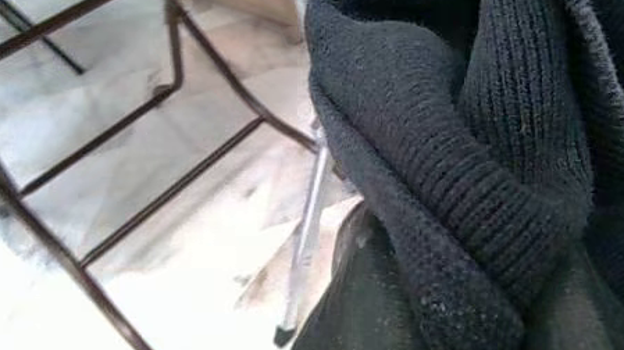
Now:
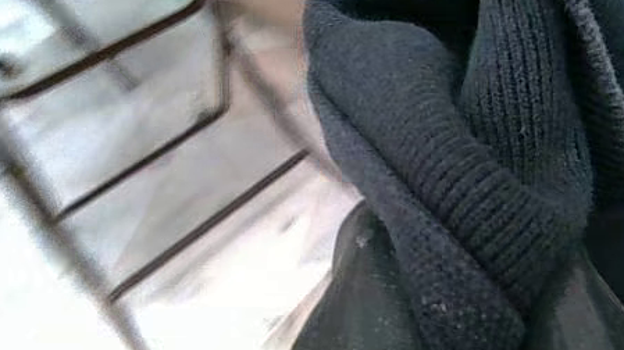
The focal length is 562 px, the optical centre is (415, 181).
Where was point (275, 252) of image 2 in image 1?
[238, 215]
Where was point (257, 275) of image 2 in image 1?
[222, 239]
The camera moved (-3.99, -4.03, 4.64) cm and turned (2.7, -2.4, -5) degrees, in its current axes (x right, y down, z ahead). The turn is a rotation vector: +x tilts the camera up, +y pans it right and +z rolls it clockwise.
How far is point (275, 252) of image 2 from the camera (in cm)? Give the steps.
Same point in image 1: (238, 215)
Lens distortion: small
With the camera's turn undone = (238, 215) rotated by (-2.7, 2.4, 5) degrees = (260, 227)
Disparity in y = 227 - 252 = -25 px
Pixels from centre = 227 - 181 = 46 px
Depth = (focal length * move down - pixels from centre * move ahead) / disparity = (562 * (-4.03) - 46 * 4.64) / (-25) = (-2264.86 - 213.44) / (-25) = -2478.3 / (-25) = 99.1 cm
